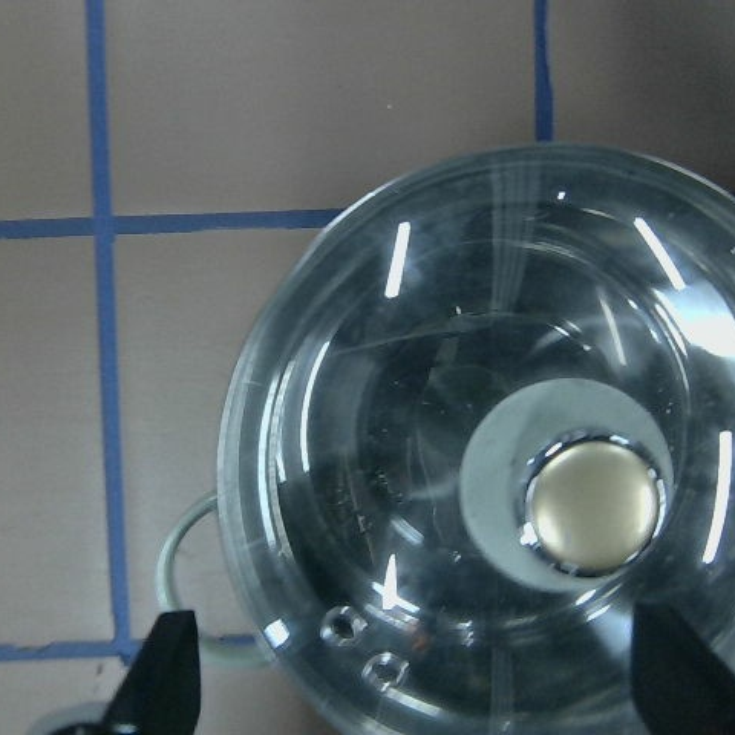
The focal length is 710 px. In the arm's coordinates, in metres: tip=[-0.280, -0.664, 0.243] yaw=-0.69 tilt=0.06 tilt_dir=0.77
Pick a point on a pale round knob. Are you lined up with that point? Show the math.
Pale round knob: pixel (593, 498)
Spot straight below the gripper: (378, 472)
Offset right in the image: about 0.056 m
Offset up in the image: about 0.018 m, ignoring height (the point only appears below the landing spot because of the viewpoint)
Image right, in the arm's axes = (cos(yaw), sin(yaw)) = (cos(-0.69), sin(-0.69)) = (0.771, -0.637)
Image up, in the arm's axes = (-sin(yaw), cos(yaw)) = (0.637, 0.771)
Move = offset right * image right + offset up * image up = 0.056 * (0.771, -0.637) + 0.018 * (0.637, 0.771) = (0.055, -0.022) m
Target = tip + move = (-0.280, -0.664) + (0.055, -0.022) = (-0.225, -0.686) m
Length of the move = sqrt(0.055^2 + (-0.022)^2) = 0.059 m
Lined up (within 0.02 m)? 0.059 >= 0.02, so no
